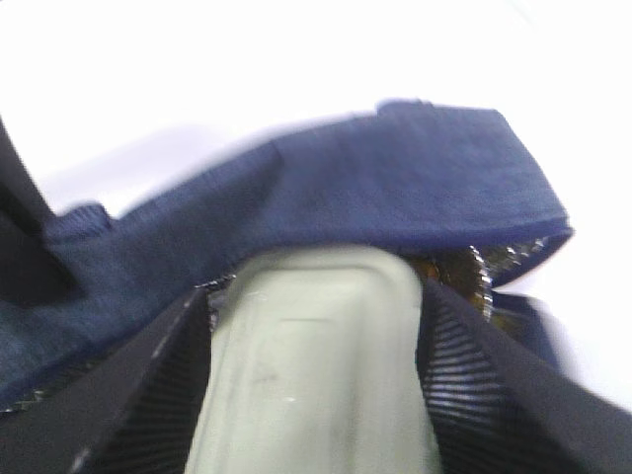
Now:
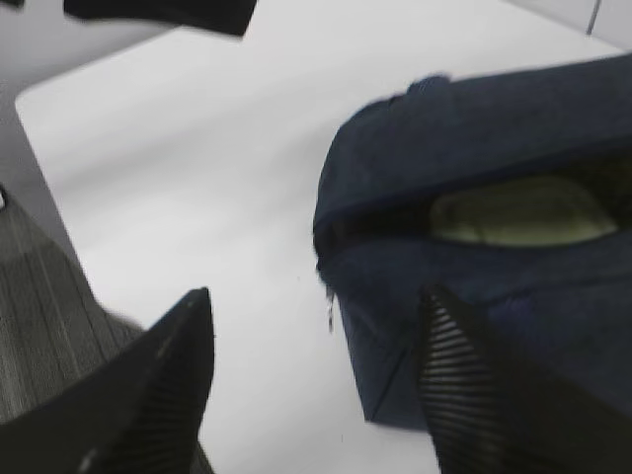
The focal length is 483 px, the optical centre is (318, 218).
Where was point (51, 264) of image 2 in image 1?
out of view
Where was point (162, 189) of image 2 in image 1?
out of view
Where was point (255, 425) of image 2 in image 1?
out of view
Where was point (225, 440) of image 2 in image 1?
out of view
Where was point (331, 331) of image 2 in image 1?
out of view
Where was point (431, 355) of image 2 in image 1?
on the gripper
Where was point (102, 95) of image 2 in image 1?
out of view
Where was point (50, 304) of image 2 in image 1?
out of view
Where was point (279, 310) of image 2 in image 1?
out of view
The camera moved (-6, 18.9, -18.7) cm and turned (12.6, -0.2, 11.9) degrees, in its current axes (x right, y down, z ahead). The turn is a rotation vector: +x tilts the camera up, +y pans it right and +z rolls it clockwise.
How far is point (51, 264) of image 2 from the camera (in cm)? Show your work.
Match in image 1: out of view, so can't triangulate
Depth by eye ~ 157.2 cm
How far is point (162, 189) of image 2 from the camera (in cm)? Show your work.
Match in image 1: out of view, so can't triangulate
Depth by eye ~ 51.6 cm
